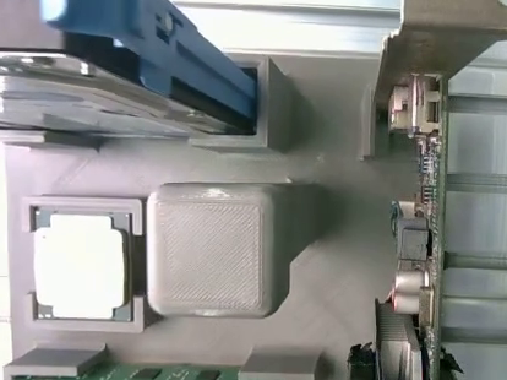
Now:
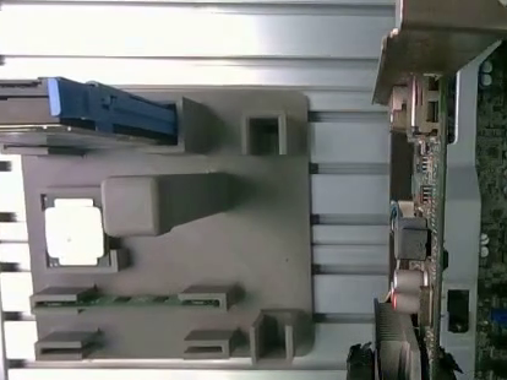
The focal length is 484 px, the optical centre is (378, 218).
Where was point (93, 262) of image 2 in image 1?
[106, 315]
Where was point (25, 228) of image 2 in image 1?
[5, 257]
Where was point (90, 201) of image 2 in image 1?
[106, 220]
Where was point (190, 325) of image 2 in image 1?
out of view
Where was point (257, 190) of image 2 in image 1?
[363, 212]
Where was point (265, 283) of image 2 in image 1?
hidden
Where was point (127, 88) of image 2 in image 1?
hidden
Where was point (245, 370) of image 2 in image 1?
out of view
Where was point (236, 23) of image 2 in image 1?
out of view
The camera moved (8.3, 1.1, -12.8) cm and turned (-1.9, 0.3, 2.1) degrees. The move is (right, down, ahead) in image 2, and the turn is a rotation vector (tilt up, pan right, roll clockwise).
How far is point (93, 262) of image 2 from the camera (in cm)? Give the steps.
Match in image 1: (106, 315)
Lens distortion: small
With the camera's turn undone = (106, 315) rotated by (1.9, -0.3, -2.1) degrees = (108, 309)
Shift in y = 309 − 262 = 47 px
Pixels from centre = 309 − 218 = 91 px
Depth = (focal length × move down − pixels from centre × move ahead) / shift = (484 × 1.1 − 91 × (-12.8)) / 47 = (532.4 − (-1164.8)) / 47 = 1697.2 / 47 = 36.1 cm
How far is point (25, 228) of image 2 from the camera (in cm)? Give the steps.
Match in image 1: (5, 257)
Lens distortion: too large to triangulate
Estimated depth ≈ 37.6 cm
